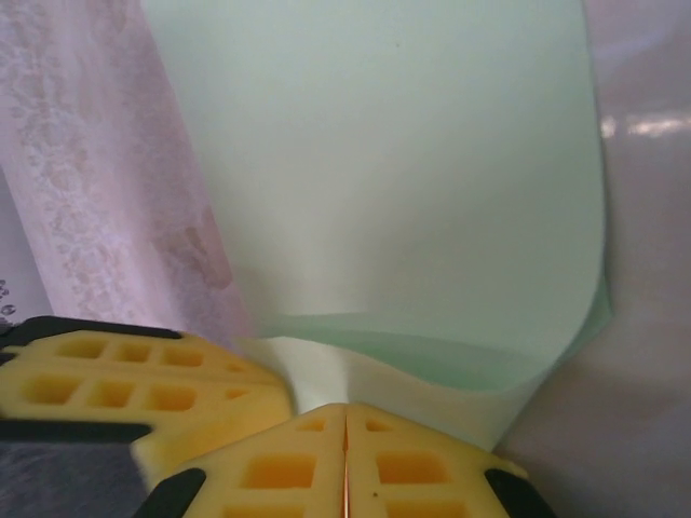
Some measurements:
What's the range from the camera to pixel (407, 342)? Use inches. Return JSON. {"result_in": 3.1}
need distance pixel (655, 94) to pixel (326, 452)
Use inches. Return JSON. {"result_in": 2.5}
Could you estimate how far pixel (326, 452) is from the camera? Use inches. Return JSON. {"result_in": 2.7}
